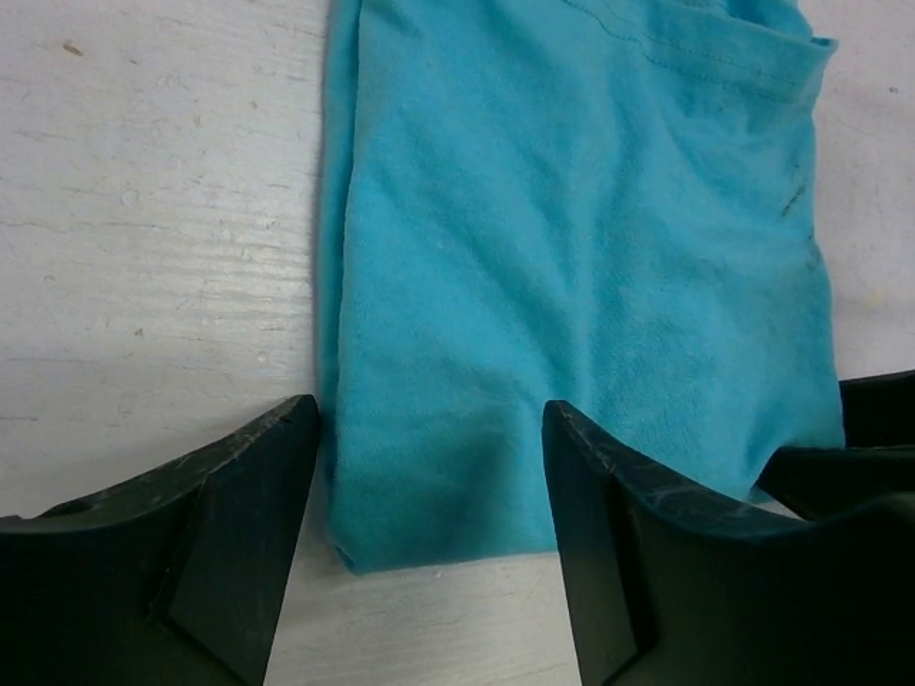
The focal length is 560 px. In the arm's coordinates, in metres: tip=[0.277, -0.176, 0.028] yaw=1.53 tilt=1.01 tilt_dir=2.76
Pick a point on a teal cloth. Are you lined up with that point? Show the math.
Teal cloth: pixel (566, 199)
Where the gripper would land if lowered straight down: (426, 411)
Error right in the picture ≈ 0.044 m
Error up in the picture ≈ 0.062 m
Picture right, in the arm's axes = (cos(yaw), sin(yaw)) = (cos(1.53), sin(1.53)) = (0.041, 0.999)
Picture up, in the arm's axes = (-sin(yaw), cos(yaw)) = (-0.999, 0.041)
Move = error right × picture right + error up × picture up = 0.044 × (0.041, 0.999) + 0.062 × (-0.999, 0.041) = (-0.060, 0.046) m
Goal = tip + move = (0.277, -0.176) + (-0.060, 0.046) = (0.217, -0.130) m
Length of the move = √((-0.060)² + 0.046²) = 0.076 m
Lined up (within 0.02 m)? 0.076 ≥ 0.02, so no
